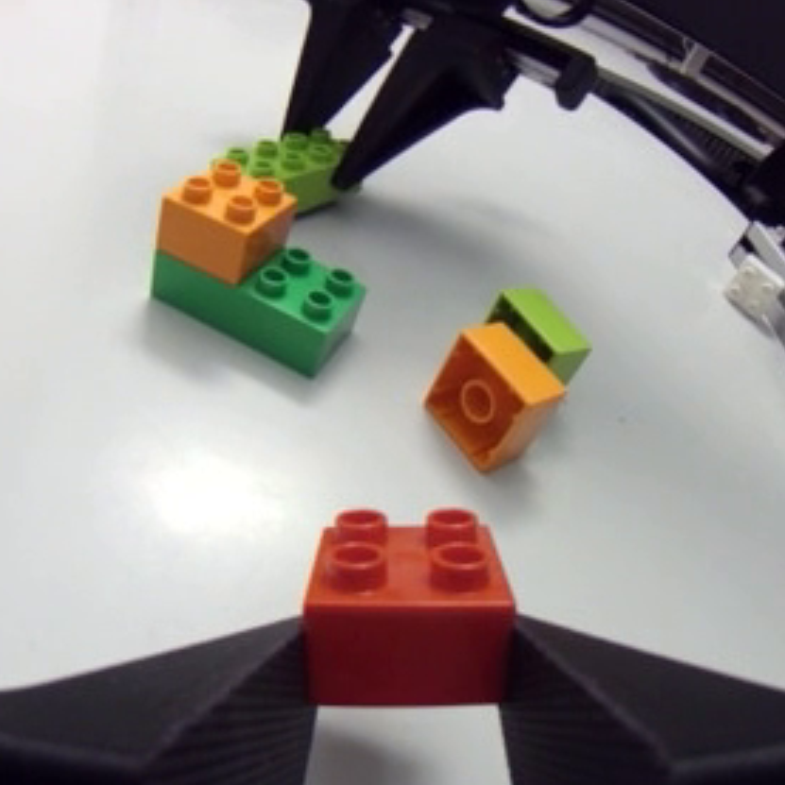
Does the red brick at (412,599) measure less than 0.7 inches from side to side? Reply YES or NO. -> NO
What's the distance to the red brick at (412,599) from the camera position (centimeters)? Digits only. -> 9.8
